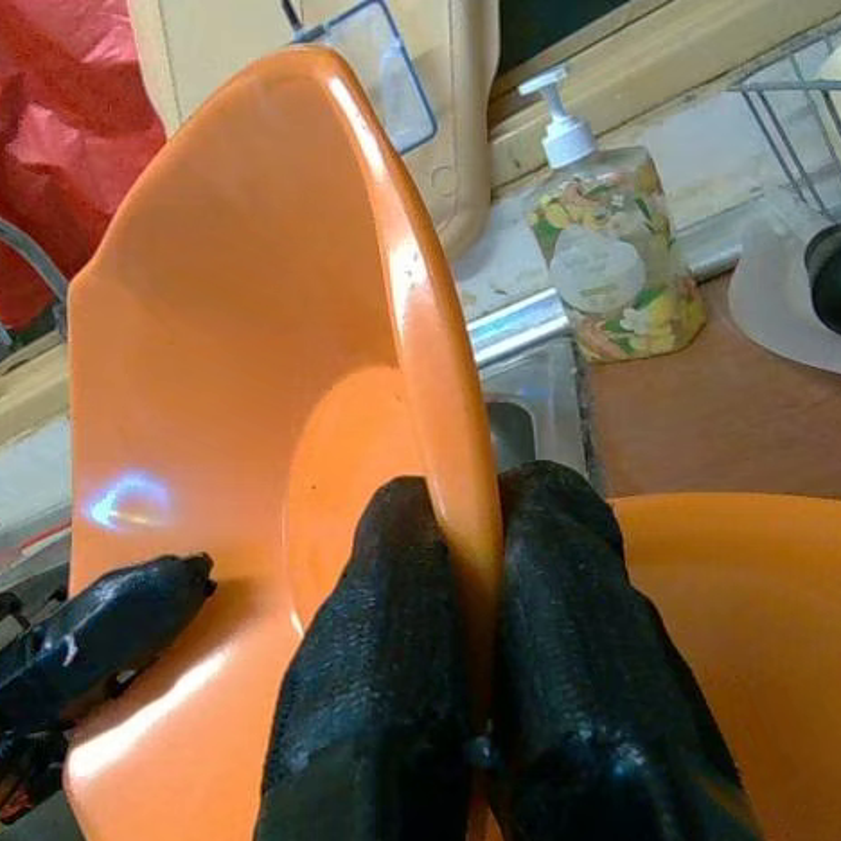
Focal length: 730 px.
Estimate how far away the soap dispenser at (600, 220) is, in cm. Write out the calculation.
Actual size ≈ 17.6 cm
Opposite edges: (548, 70), (648, 355)
Size in the image = √((648 − 548)² + (355 − 70)²) = 302 px
Distance from the camera = focal length × actual size ÷ size in the image = 730 × 17.6 ÷ 302 = 42.5 cm
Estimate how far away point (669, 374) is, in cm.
42.3
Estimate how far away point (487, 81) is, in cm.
53.2
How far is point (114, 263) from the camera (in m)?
0.208
